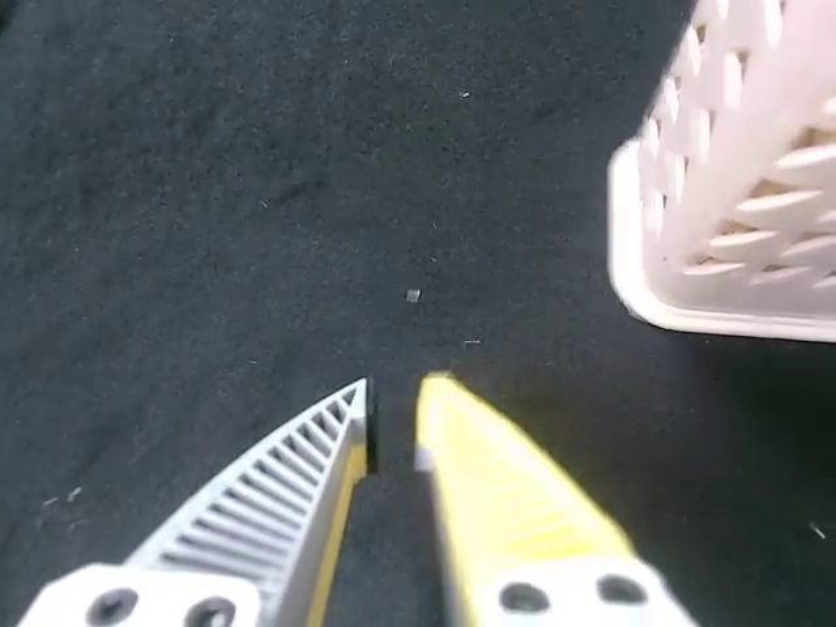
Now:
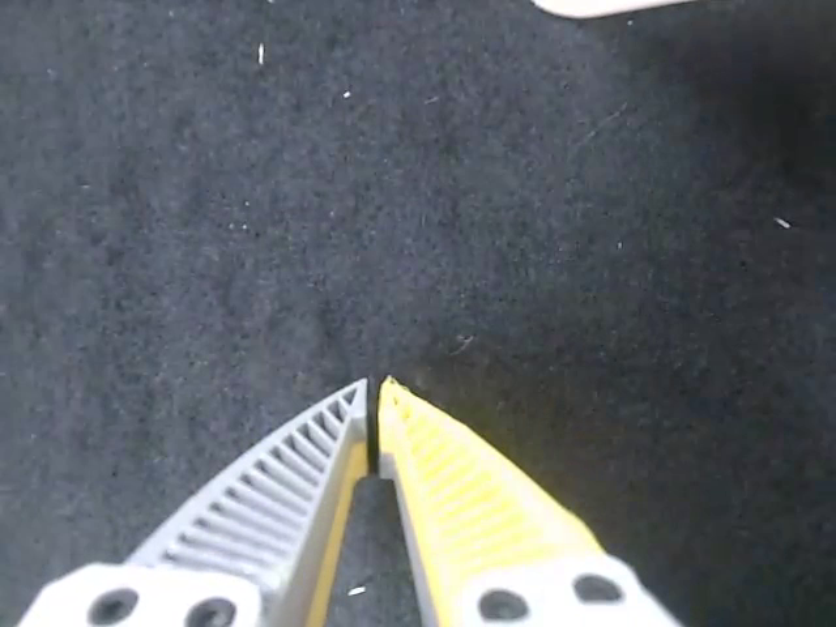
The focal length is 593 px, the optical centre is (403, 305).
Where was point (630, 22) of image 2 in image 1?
[707, 340]
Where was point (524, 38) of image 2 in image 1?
[621, 332]
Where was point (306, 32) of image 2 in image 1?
[450, 288]
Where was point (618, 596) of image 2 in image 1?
on the gripper
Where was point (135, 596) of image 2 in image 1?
on the gripper
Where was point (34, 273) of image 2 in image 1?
[184, 424]
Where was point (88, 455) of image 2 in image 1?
hidden
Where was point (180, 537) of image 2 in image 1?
on the gripper
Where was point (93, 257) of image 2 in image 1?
[237, 423]
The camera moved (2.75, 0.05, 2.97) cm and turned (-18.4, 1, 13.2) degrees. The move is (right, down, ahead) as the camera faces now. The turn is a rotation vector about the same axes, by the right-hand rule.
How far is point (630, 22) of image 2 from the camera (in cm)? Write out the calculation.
Match in image 1: (707, 340)
Lens distortion: small
Corrected for the turn = (707, 340) rotated by (18.4, -1, -13.2) degrees = (687, 74)
Shift in x = 687 − 630 = 57 px
Pixels from centre = 687 − 403 = 284 px
Depth = (focal length × move right − pixels from centre × move ahead) / shift = (593 × 2.75 − 284 × 2.97) / 57 = (1630.75 − 843.48) / 57 = 787.27 / 57 = 13.8 cm
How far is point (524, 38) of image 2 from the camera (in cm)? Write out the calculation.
Match in image 1: (621, 332)
Lens distortion: small
Corrected for the turn = (621, 332) rotated by (18.4, -1, -13.2) degrees = (598, 86)
Shift in x = 598 − 524 = 74 px
Pixels from centre = 598 − 403 = 195 px
Depth = (focal length × move right − pixels from centre × move ahead) / shift = (593 × 2.75 − 195 × 2.97) / 74 = (1630.75 − 579.15) / 74 = 1051.6 / 74 = 14.2 cm
